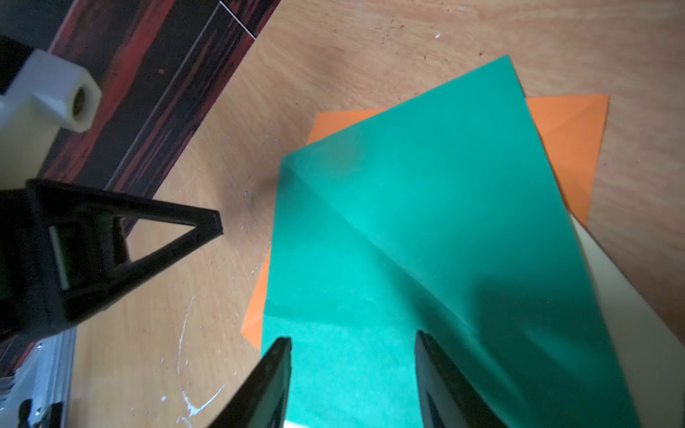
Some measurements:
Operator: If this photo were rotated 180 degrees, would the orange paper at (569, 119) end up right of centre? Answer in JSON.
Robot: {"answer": "no"}
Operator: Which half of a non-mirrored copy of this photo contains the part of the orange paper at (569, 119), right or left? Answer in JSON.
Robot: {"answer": "right"}
